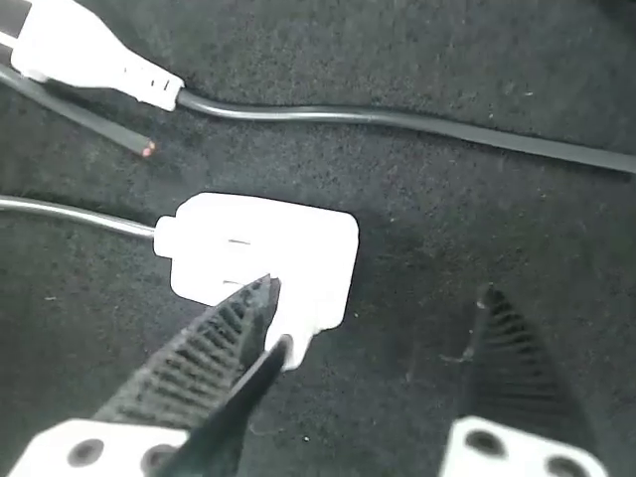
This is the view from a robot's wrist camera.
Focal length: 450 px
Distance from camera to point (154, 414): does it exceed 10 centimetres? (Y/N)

N

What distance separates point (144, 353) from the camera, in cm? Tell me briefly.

The z-distance from the camera to point (144, 353) is 13.9 centimetres.

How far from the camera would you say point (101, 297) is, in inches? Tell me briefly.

Measured from the camera, point (101, 297) is 5.2 inches away.

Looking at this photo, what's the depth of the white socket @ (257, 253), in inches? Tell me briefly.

The white socket @ (257, 253) has a depth from the camera of 4.8 inches.

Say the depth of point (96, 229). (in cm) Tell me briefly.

In this image, the depth of point (96, 229) is roughly 12.5 centimetres.

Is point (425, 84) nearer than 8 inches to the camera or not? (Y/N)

Y

